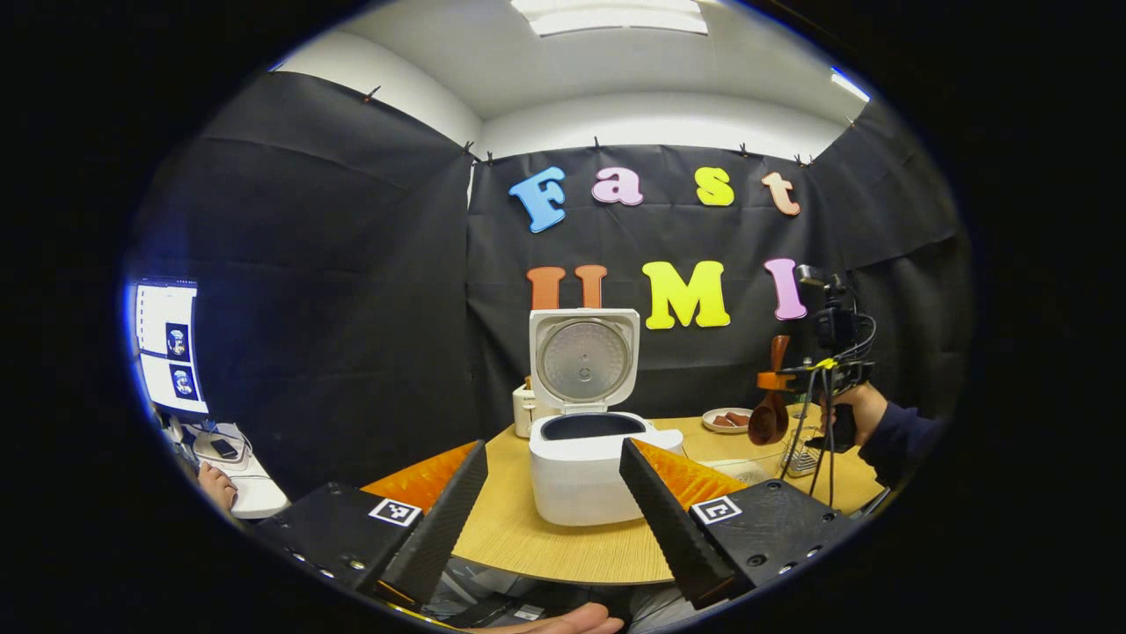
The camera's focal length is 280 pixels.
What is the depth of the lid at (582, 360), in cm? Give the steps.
Actual span ≈ 21.5 cm
Opposite edges: (530, 360), (636, 360)
Span in pixels = 636 − 530 = 106 px
Distance from the camera = focal length × actual span ÷ span in pixels = 280 × 21.5 ÷ 106 = 56.8 cm
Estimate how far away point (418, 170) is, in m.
0.808
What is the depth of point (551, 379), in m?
0.560
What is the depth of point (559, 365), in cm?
56.1
